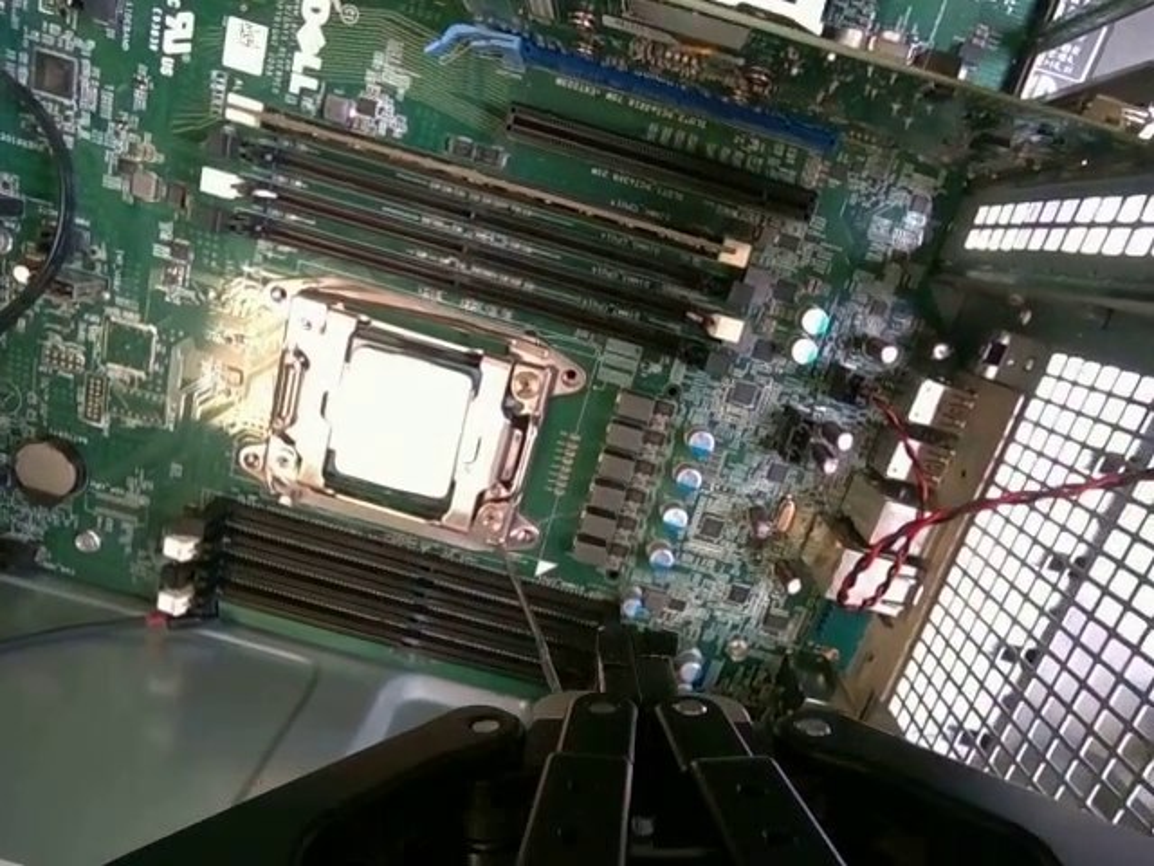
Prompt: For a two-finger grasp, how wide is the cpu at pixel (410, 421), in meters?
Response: Approximately 0.042 m.

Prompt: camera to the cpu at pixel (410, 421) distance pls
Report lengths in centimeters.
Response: About 22.1 cm from the camera.

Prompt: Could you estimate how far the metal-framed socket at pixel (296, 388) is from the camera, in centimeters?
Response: It's 22.1 cm away.

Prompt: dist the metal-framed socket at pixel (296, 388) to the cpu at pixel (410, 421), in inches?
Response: Somewhere around 1.5 in.

